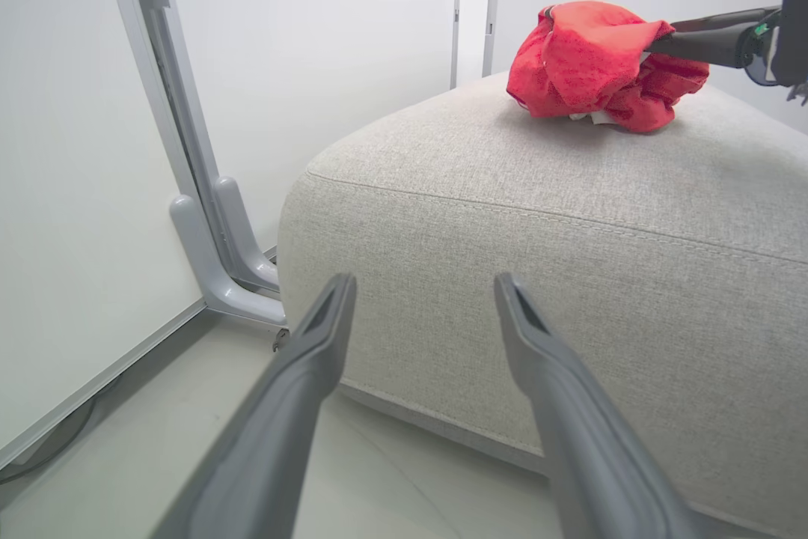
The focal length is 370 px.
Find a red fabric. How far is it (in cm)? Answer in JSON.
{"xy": [576, 73], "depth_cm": 27.0}
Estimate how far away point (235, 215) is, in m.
0.588
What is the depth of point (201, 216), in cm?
54.2
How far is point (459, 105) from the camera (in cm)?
41.6
